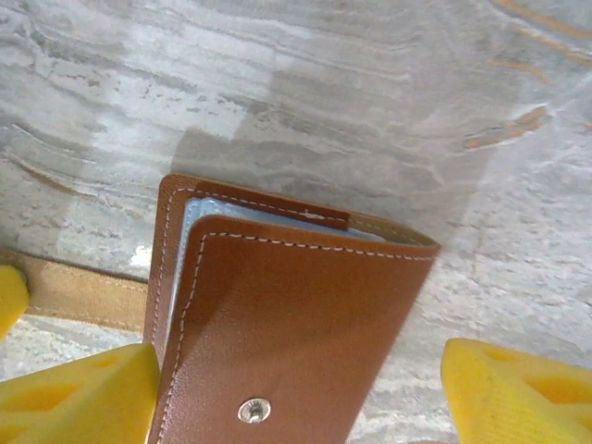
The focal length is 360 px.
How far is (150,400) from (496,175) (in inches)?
4.51

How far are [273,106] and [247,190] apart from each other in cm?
2.4

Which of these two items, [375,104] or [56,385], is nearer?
[56,385]

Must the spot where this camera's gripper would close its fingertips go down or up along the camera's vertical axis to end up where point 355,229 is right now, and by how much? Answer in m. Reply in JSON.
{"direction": "up", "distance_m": 0.033}

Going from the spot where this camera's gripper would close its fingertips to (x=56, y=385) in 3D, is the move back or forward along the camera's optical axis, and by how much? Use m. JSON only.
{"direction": "back", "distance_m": 0.023}

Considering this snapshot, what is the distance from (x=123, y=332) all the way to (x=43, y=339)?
0.031m

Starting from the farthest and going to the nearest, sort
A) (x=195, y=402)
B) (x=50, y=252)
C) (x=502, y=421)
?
(x=50, y=252) → (x=195, y=402) → (x=502, y=421)

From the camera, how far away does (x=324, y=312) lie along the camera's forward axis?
0.088 metres

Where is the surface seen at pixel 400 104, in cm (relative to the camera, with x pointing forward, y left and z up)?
(10.1, -2.9, 3.3)

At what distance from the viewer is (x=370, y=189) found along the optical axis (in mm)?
110

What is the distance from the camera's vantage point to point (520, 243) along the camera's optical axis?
11.7cm

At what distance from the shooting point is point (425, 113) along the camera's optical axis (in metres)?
0.102

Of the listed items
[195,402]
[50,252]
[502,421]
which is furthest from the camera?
[50,252]

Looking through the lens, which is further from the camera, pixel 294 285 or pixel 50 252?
pixel 50 252

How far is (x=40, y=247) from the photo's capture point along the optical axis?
0.390ft

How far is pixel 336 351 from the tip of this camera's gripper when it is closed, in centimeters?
1.0

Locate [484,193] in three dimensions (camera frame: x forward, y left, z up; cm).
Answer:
(11.1, -5.8, 0.9)

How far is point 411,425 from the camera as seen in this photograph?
0.149 m

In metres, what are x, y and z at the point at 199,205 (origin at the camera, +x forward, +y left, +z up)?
(0.095, 0.026, 0.004)

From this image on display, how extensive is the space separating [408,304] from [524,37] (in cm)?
7.7

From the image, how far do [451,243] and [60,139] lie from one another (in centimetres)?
12.5

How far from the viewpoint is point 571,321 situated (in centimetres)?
12.8

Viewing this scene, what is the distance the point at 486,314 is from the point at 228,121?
0.359ft

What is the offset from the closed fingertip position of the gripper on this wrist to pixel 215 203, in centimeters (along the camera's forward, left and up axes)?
(0.4, 2.3, 4.1)

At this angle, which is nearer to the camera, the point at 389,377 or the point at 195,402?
the point at 195,402

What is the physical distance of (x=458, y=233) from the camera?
0.116m

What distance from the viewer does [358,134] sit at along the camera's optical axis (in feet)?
0.342
